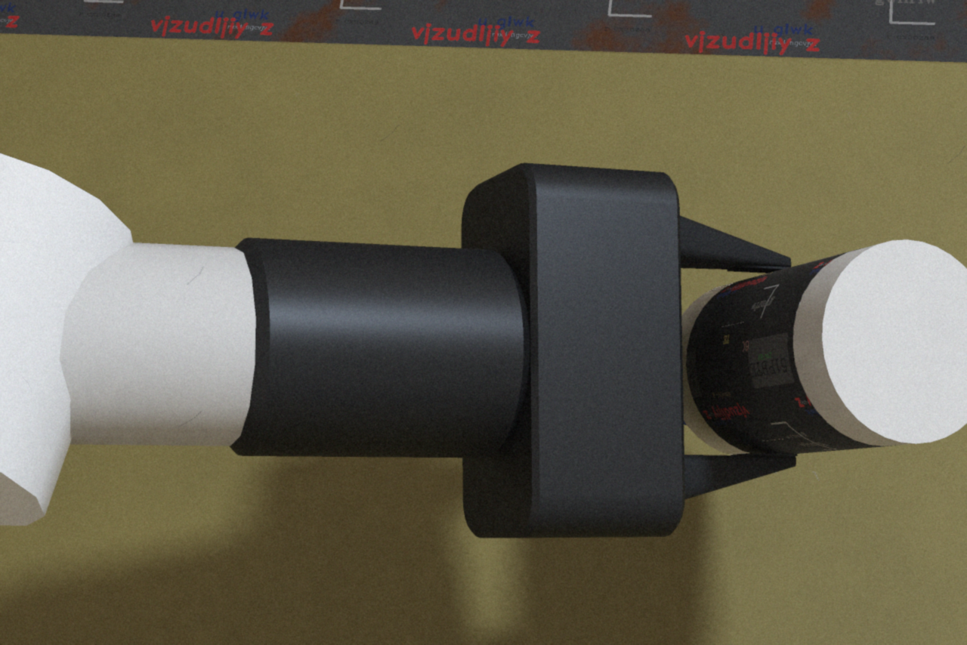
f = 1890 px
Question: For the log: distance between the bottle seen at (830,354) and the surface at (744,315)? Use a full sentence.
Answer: The surface at (744,315) lies at a distance from the bottle seen at (830,354) of about 0.048 meters.

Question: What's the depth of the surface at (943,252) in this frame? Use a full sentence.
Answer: Relative to the camera, the surface at (943,252) sits at a depth of 0.507 meters.

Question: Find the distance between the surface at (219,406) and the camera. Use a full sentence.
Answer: In this image, the depth of the surface at (219,406) is roughly 0.479 meters.

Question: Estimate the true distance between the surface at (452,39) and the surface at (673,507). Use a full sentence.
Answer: The real-world distance between the surface at (452,39) and the surface at (673,507) is approximately 1.192 meters.

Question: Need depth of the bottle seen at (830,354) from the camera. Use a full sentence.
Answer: The depth at the bottle seen at (830,354) is 0.491 meters.

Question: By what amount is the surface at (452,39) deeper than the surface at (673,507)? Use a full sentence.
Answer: The front-to-back separation from the surface at (673,507) back to the surface at (452,39) is 1.151 meters.

